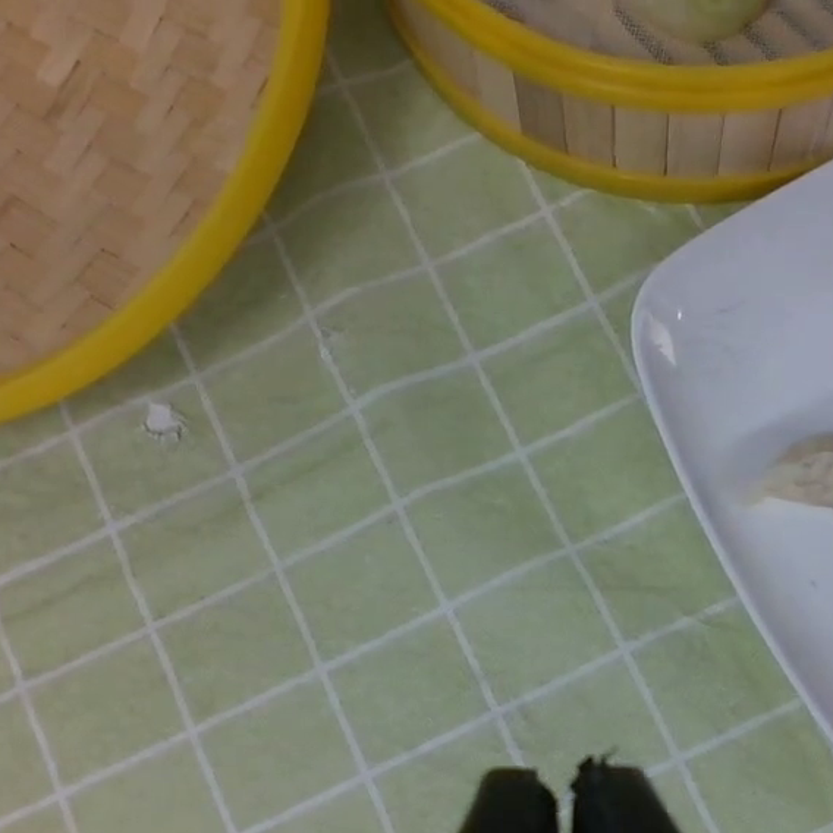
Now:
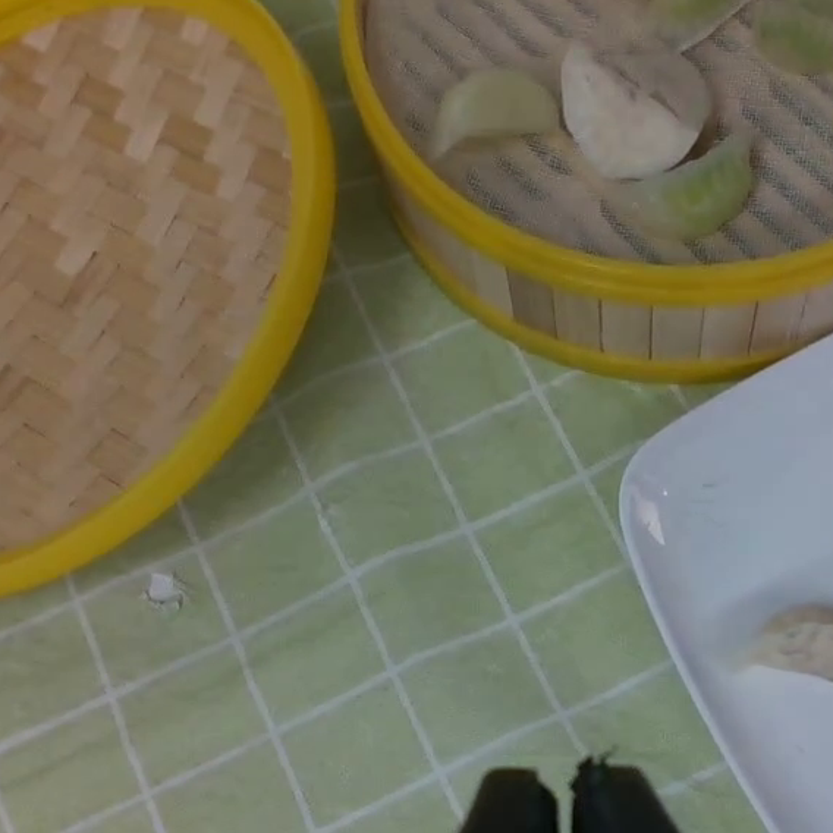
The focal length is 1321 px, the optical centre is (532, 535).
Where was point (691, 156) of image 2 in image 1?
out of view
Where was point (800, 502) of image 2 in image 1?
[819, 329]
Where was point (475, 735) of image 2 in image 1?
[482, 570]
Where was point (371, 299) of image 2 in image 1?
[371, 115]
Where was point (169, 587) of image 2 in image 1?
[167, 418]
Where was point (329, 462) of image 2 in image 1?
[329, 289]
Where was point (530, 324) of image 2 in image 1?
[538, 137]
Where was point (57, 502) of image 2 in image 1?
[47, 327]
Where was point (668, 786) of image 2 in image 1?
[678, 620]
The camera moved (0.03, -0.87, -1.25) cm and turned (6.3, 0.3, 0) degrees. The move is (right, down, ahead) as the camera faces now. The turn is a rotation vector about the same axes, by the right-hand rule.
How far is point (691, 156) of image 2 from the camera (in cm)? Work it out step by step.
Same point in image 1: out of view, so can't triangulate
Depth ≈ 49.2 cm
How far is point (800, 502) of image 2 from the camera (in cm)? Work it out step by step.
Same point in image 1: (819, 329)
Lens distortion: small
Corrected for the turn = (819, 329) rotated by (-6.3, -0.3, 0) degrees = (809, 476)
Parallax in y = 476 - 502 = -26 px
Pixels from centre = 476 - 535 = -59 px
Depth = (focal length · move down - pixels from centre · move ahead) / parallax = (1321 · (-0.87) - (-59) · (-1.25)) / (-26) = (-1149.27 - 73.75) / (-26) = -1223.02 / (-26) = 47.0 cm
